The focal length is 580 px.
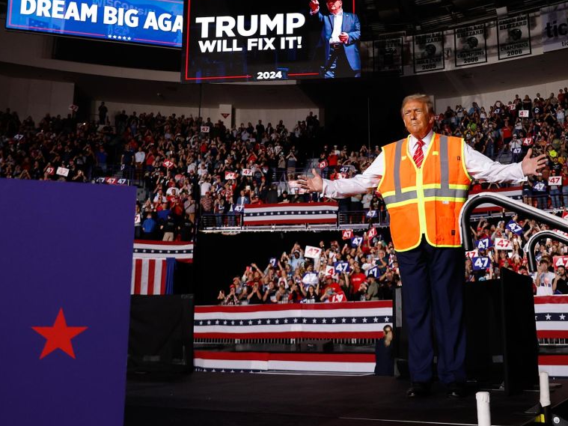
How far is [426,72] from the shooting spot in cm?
2190

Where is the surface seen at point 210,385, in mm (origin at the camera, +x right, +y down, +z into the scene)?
(-724, 1720, 5842)

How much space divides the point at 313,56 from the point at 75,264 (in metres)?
16.1

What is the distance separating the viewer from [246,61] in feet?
57.1

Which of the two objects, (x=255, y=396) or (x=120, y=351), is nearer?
(x=120, y=351)

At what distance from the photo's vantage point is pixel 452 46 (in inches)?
845

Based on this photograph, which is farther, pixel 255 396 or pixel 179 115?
pixel 179 115

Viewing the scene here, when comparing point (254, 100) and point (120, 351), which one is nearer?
point (120, 351)

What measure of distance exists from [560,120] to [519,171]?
15522 mm

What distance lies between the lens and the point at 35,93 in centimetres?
2504

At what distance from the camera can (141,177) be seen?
816 inches

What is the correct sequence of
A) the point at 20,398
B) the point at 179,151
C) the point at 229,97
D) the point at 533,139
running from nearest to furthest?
the point at 20,398 < the point at 533,139 < the point at 179,151 < the point at 229,97

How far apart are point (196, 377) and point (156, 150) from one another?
15064 mm

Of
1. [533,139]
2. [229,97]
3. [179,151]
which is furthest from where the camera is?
[229,97]

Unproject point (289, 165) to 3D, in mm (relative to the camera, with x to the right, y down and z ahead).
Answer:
(202, -1710, 20735)

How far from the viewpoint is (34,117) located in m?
24.9

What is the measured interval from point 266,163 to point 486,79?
938cm

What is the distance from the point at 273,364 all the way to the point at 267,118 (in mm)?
18544

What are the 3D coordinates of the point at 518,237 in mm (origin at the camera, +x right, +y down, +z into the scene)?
(4965, 522, 11990)

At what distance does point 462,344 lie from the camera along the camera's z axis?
3711 millimetres

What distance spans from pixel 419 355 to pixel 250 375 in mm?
3818

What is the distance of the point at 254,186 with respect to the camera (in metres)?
19.0

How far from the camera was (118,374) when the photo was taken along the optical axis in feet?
5.85
